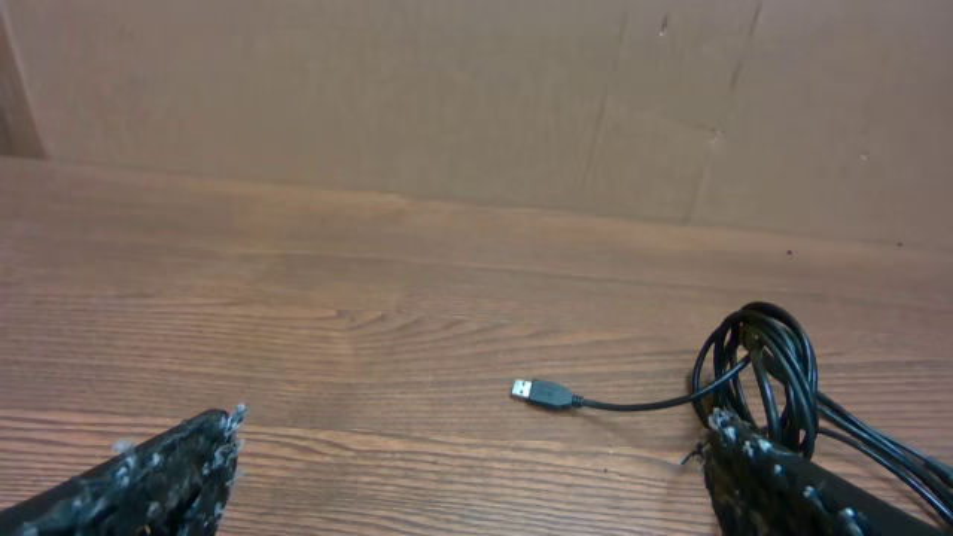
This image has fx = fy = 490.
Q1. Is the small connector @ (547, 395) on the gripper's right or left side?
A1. right

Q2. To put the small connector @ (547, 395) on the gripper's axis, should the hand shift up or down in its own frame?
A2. down

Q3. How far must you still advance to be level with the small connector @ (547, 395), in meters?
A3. 0.187

